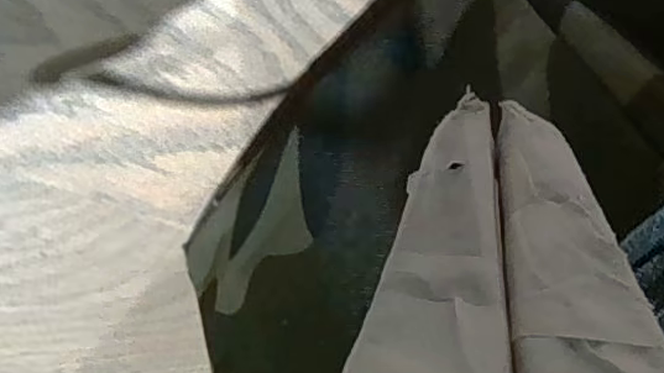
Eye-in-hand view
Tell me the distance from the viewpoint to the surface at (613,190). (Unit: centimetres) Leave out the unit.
16.4

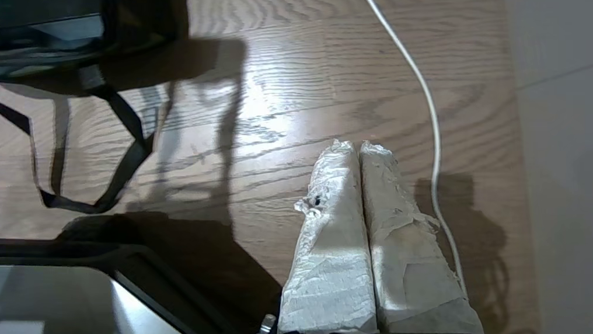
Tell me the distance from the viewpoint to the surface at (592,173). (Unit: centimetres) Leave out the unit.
39.8

